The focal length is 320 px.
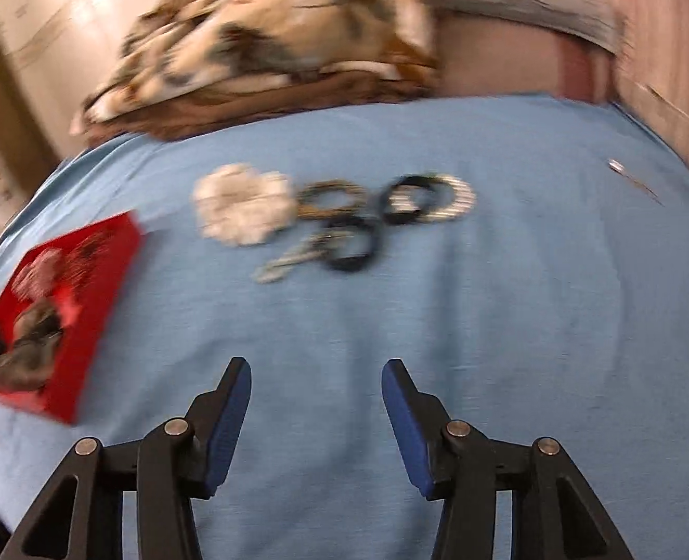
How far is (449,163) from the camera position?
1.000 ft

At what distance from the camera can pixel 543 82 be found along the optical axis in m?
0.405

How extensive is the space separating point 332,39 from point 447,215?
1.137 ft

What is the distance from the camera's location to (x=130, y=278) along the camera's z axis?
0.267 m

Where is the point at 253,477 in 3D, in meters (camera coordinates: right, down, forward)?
(-0.047, 0.106, 0.143)

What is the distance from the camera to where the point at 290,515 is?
127 millimetres

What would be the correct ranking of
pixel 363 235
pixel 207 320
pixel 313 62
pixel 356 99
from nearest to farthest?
pixel 207 320
pixel 363 235
pixel 313 62
pixel 356 99

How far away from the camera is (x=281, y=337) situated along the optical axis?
0.665 feet

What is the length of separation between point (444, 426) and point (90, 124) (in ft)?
3.159

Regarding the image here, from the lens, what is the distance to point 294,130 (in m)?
0.414

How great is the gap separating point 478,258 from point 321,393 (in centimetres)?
14.5

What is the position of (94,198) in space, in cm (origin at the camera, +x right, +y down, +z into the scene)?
(-43.2, -14.5, 41.9)

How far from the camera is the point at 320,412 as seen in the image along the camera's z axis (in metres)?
0.166

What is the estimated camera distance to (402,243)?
0.792 feet

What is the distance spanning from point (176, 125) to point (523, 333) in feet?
2.081

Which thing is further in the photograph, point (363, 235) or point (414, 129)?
point (414, 129)

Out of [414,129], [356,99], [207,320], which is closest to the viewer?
[207,320]

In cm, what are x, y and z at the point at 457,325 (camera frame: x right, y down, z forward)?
(7.1, 2.8, 19.0)

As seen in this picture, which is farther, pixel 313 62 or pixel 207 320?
pixel 313 62

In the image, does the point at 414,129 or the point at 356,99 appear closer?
the point at 414,129

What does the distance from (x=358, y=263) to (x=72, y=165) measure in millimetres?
715

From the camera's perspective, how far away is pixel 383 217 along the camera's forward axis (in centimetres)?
26.1

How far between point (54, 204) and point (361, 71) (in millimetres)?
682
